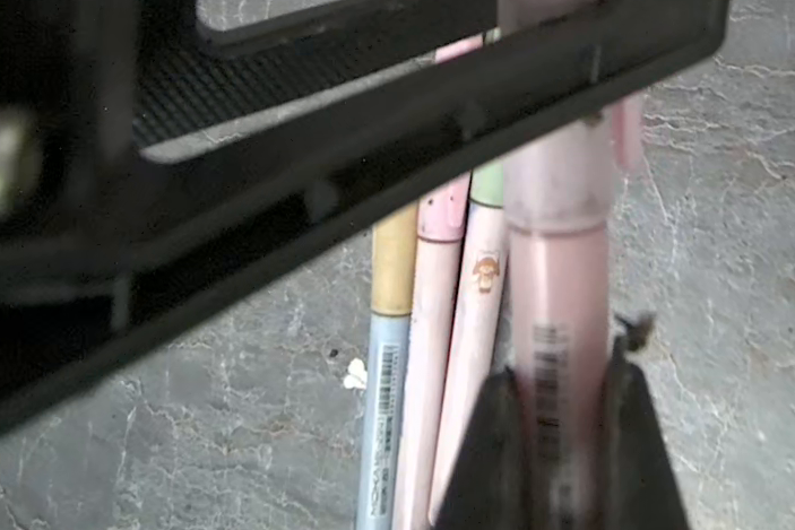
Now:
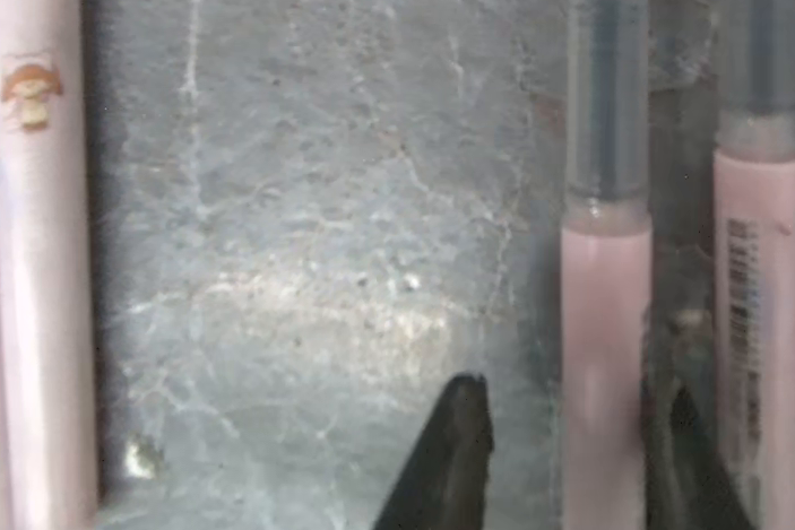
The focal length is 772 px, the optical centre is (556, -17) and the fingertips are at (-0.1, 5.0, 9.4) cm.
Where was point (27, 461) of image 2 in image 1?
[442, 471]
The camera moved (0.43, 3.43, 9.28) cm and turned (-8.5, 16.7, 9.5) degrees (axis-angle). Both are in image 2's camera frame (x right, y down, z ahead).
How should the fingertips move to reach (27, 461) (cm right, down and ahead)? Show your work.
Match in image 1: (442, 471)
Lens distortion: small
Without the rotation = (442, 471) rotated by (8.5, -16.7, -9.5) degrees = (291, 381)
Shift in x = 291 − 27 = 264 px
Pixels from centre = 291 − 556 = -265 px
Depth = (focal length × move right − pixels from centre × move ahead) / shift = (772 × 0.43 − (-265) × 9.28) / 264 = (331.96 − (-2459.2)) / 264 = 2791.16 / 264 = 10.6 cm
Right of the camera ≈ -7.3 cm
Down from the camera ≈ 6.2 cm
From the fingertips = (right, down, depth) − fingertips = (-7.3, 6.2, 10.6) − (-0.1, 5.0, 9.4) = (-7.2, 1.2, 1.2) cm
Is that point where the fingertips would close? no
